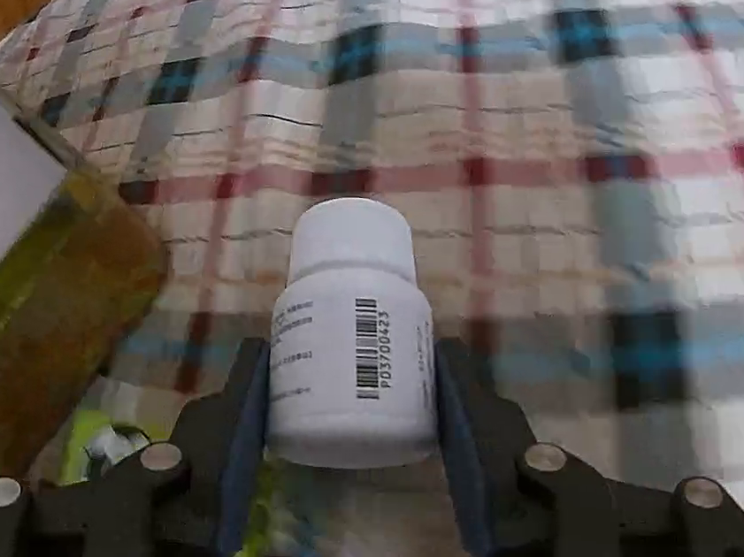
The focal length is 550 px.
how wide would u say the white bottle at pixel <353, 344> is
about 0.033 m

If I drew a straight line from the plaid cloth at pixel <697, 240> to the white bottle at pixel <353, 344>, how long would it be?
about 0.092 m

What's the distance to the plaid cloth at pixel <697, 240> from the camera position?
about 0.119 m

